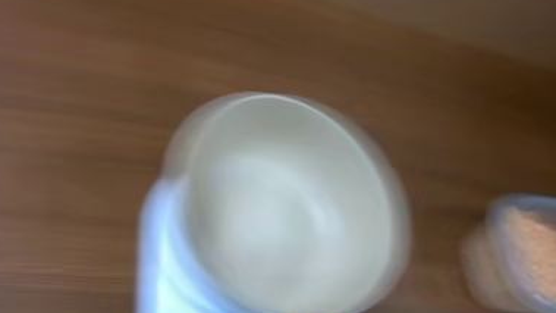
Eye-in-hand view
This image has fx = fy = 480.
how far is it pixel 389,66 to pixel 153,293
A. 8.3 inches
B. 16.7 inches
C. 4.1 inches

B

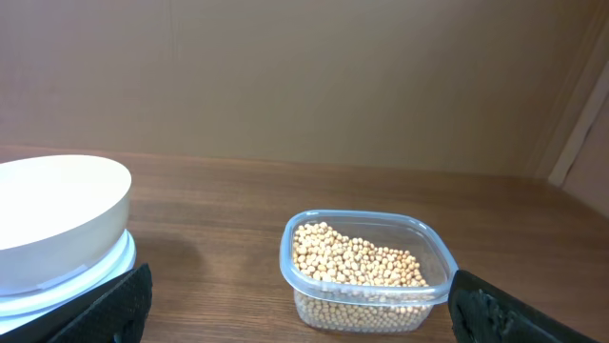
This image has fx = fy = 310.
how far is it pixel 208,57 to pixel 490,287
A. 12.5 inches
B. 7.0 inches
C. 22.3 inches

C

